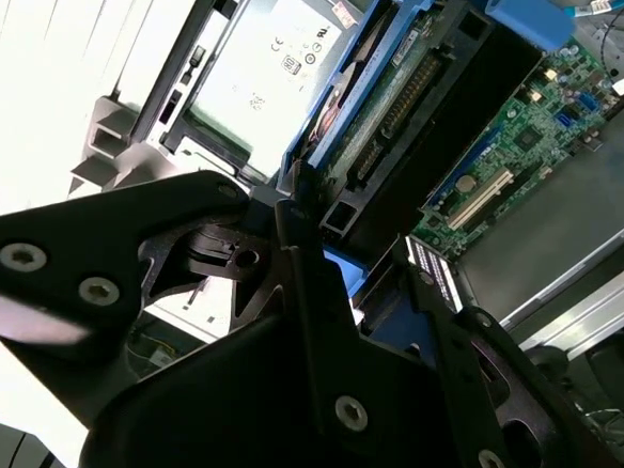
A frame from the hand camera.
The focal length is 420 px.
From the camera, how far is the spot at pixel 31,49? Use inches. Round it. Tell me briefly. The spot at pixel 31,49 is at a depth of 17 inches.
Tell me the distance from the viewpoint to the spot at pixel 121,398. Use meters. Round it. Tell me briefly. The depth of the spot at pixel 121,398 is 0.06 meters.
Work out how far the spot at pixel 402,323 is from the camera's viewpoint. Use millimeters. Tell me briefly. Along the camera's viewing axis, the spot at pixel 402,323 is 113 millimeters out.
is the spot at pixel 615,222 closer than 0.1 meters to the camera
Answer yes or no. no
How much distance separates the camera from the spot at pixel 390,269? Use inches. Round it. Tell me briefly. The spot at pixel 390,269 appears at a camera distance of 5 inches.
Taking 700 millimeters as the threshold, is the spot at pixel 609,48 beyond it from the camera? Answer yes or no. no
